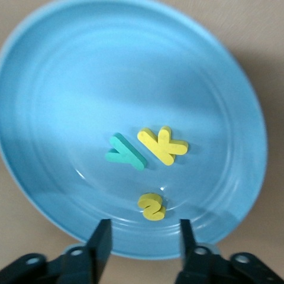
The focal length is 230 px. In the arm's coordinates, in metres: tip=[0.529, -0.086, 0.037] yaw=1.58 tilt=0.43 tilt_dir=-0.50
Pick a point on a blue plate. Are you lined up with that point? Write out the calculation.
Blue plate: at (39, 77)
Where the gripper would land: (153, 205)
Error right in the picture ≈ -0.082 m
Error up in the picture ≈ 0.102 m
Picture right, in the arm's axes = (cos(yaw), sin(yaw)) = (cos(1.58), sin(1.58)) = (-0.009, 1.000)
Picture up, in the arm's axes = (-sin(yaw), cos(yaw)) = (-1.000, -0.009)
Move = error right × picture right + error up × picture up = -0.082 × (-0.009, 1.000) + 0.102 × (-1.000, -0.009) = (-0.101, -0.083) m
Goal = tip + move = (0.529, -0.086) + (-0.101, -0.083) = (0.428, -0.169) m
Distance to move = √((-0.101)² + (-0.083)²) = 0.131 m
Lined up (within 0.02 m)? 0.131 ≥ 0.02, so no
